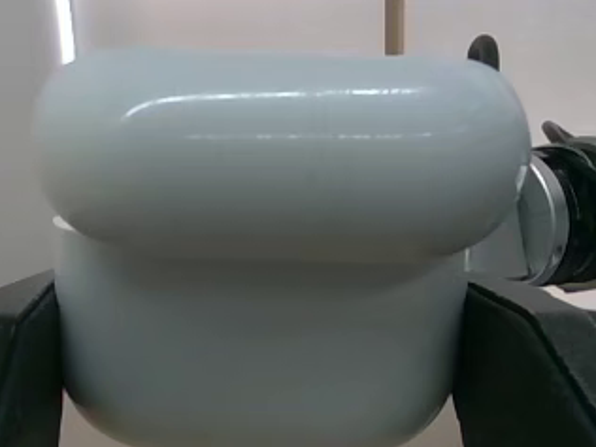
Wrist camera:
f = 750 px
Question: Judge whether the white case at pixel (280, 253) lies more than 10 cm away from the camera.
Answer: No.

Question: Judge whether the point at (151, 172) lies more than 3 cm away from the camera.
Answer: Yes.

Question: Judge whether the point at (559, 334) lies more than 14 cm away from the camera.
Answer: No.

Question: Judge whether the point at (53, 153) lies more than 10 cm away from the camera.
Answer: No.

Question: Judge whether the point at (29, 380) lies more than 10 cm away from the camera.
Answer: No.

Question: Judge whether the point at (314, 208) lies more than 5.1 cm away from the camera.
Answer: Yes.

